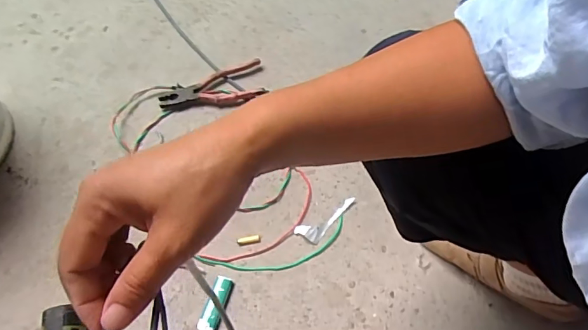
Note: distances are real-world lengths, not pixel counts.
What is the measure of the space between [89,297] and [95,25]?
0.763 meters

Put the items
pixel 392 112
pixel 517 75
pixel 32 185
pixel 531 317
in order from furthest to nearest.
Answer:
pixel 32 185 → pixel 531 317 → pixel 392 112 → pixel 517 75

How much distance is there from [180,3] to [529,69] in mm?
798

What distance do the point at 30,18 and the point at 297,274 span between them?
709 mm

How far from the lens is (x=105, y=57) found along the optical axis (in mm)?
828

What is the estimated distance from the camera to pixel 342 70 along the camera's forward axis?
0.913ft

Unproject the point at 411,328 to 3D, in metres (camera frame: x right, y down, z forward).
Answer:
(0.159, 0.222, 0.611)

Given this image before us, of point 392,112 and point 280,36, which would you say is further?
point 280,36

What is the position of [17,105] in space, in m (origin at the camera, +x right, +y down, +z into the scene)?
(-0.489, -0.105, 0.798)

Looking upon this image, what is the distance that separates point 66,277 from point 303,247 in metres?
0.456

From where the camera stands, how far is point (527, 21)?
24.7cm

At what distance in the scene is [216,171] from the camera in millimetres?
237

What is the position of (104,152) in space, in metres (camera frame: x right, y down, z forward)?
(-0.315, -0.021, 0.750)

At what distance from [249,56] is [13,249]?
50.1cm

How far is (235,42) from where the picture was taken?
0.863 meters

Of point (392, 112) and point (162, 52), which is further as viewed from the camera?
point (162, 52)

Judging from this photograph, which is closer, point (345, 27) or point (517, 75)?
point (517, 75)

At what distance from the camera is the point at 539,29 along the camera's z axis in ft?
0.787

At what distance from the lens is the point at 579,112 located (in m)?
0.246

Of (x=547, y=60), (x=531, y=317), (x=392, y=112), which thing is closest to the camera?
(x=547, y=60)

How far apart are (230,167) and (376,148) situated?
10.1cm

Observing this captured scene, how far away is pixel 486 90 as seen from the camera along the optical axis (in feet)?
0.918

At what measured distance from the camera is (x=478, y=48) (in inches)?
10.91
